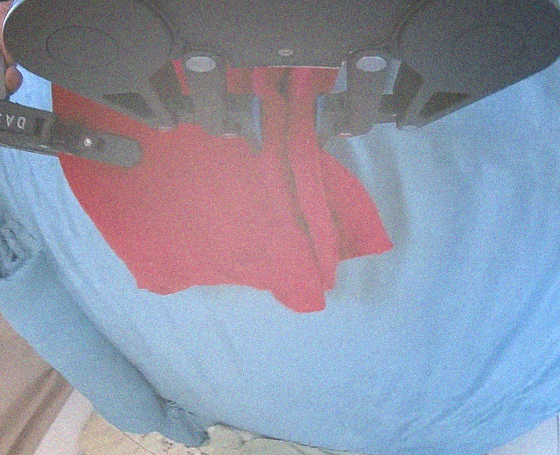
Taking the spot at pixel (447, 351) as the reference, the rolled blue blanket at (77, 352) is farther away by 28.3 centimetres.
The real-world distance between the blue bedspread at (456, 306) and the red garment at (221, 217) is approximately 22.5 centimetres.
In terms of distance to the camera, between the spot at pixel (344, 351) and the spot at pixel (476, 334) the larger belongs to the spot at pixel (344, 351).
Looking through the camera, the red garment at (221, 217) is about 20.5 centimetres away.
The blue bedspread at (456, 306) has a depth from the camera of 22.6 centimetres.
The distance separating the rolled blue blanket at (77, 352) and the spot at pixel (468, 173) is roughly 83.7 centimetres.
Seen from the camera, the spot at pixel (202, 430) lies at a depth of 100.5 centimetres.
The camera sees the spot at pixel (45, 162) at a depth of 31.3 centimetres.
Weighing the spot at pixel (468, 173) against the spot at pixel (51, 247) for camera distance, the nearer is the spot at pixel (468, 173).
